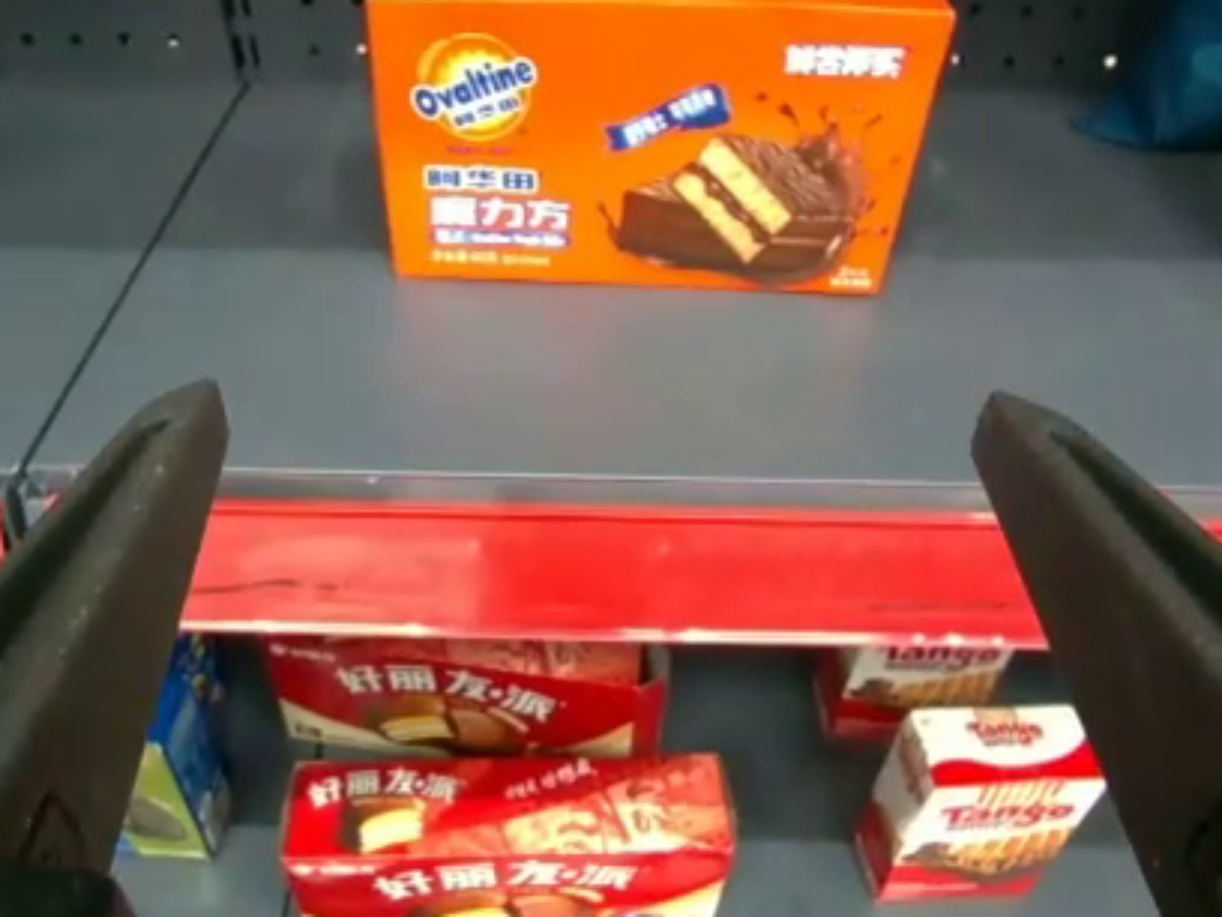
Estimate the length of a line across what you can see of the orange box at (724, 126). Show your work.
Real size ≈ 18.0 cm
Endpoints: (379, 120), (924, 131)
Size in pixels = √((924 - 379)² + (131 - 120)²) = 545 px
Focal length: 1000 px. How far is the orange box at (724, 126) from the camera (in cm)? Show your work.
Depth = focal length · real size / size in pixels = 1000 · 18.0 / 545 = 33.0 cm
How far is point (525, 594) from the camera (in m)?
0.296
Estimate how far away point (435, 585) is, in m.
0.293
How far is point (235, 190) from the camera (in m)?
0.415
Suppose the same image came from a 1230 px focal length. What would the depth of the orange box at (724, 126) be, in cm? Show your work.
Depth = focal length · real size / size in pixels = 1230 · 18.0 / 545 = 40.6 cm
